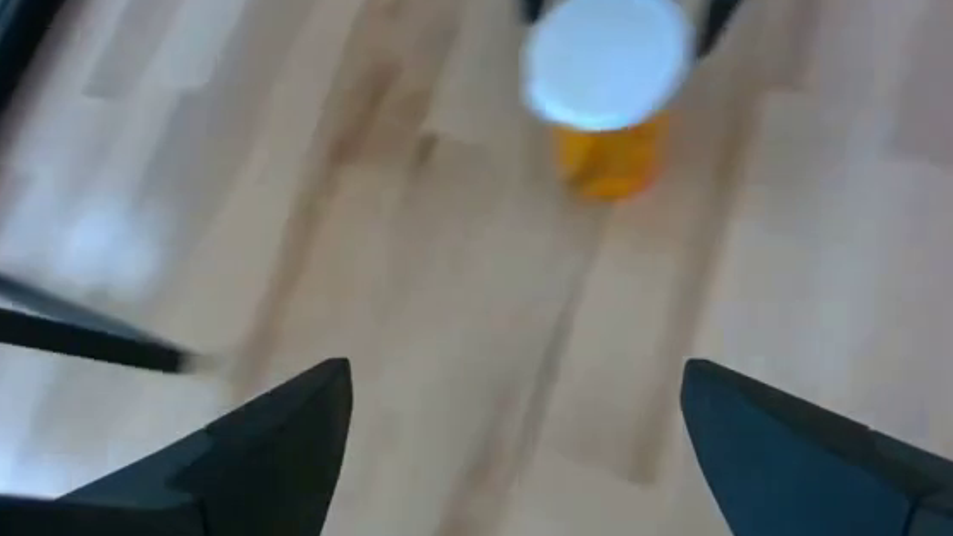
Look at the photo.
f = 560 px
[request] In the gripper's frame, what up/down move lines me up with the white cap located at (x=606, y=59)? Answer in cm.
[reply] up by 6.2 cm
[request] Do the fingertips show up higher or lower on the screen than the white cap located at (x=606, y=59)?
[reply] lower
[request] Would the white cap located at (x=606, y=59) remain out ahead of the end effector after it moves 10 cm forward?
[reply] no
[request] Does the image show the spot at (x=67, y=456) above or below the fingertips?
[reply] below
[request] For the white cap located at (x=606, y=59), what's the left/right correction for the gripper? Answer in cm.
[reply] right by 2.9 cm
